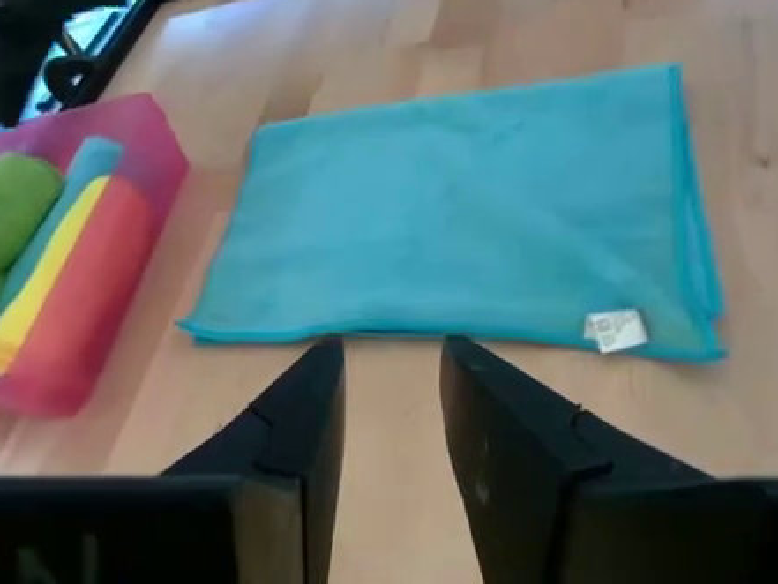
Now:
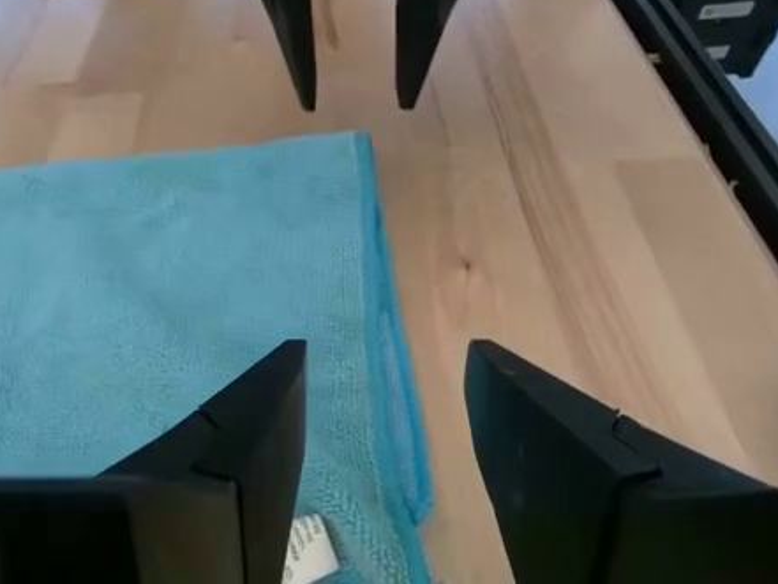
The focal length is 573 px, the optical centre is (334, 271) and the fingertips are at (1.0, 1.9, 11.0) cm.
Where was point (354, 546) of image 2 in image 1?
[659, 328]
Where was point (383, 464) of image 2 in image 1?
[683, 285]
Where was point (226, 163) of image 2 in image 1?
[554, 92]
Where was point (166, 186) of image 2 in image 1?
[509, 110]
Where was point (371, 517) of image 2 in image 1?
[672, 313]
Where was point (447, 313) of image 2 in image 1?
[743, 199]
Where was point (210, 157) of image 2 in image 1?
[541, 88]
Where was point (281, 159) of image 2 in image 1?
[599, 87]
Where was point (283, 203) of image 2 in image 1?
[602, 120]
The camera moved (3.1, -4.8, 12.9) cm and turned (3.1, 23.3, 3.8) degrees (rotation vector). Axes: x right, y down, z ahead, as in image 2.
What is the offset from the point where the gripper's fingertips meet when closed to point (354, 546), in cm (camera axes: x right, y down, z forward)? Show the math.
In image 1: (659, 328)
Lens distortion: small
With the camera's turn undone = (659, 328) rotated by (-3.1, -23.3, -3.8) degrees = (401, 339)
Disparity in y = 339 - 546 = -207 px
Pixels from centre = 339 - 271 = 68 px
Depth = (focal length * move down - pixels from centre * move ahead) / disparity = (573 * (-4.8) - 68 * 12.9) / (-207) = (-2750.4 - 877.2) / (-207) = -3627.6 / (-207) = 17.5 cm
Right of the camera = (x - centre x) * depth / focal length = (354 - 334) * 17.5 / 573 = 0.6 cm
Down from the camera = (y - centre y) * depth / focal length = (546 - 271) * 17.5 / 573 = 8.4 cm
From the fingertips = (right, down, depth) - fingertips = (0.6, 8.4, 17.5) - (1.0, 1.9, 11.0) = (-0.4, 6.5, 6.5) cm
Is that point where the fingertips would close? no
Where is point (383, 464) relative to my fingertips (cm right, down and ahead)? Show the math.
In image 1: (683, 285)
Lens distortion: small
With the camera's turn undone = (683, 285) rotated by (-3.1, -23.3, -3.8) degrees = (416, 299)
Disparity in y = 299 - 464 = -165 px
Pixels from centre = 299 - 271 = 28 px
Depth = (focal length * move down - pixels from centre * move ahead) / disparity = (573 * (-4.8) - 28 * 12.9) / (-165) = (-2750.4 - 361.2) / (-165) = -3111.6 / (-165) = 18.9 cm
Right of the camera = (x - centre x) * depth / focal length = (383 - 334) * 18.9 / 573 = 1.6 cm
Down from the camera = (y - centre y) * depth / focal length = (464 - 271) * 18.9 / 573 = 6.4 cm
From the fingertips = (right, down, depth) - fingertips = (1.6, 6.4, 18.9) - (1.0, 1.9, 11.0) = (0.6, 4.5, 7.9) cm
Is that point where the fingertips would close? no
